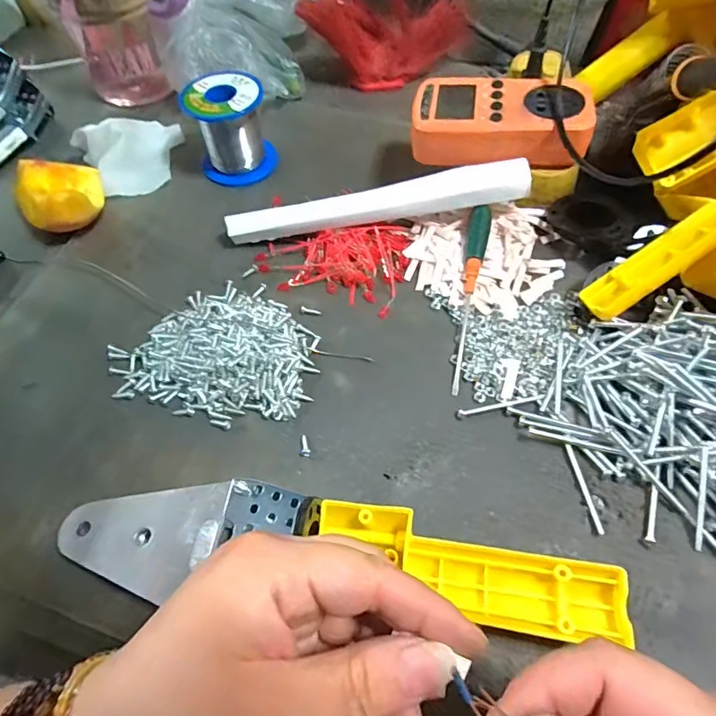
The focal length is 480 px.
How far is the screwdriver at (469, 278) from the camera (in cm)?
33.3
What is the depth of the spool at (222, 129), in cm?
40.4
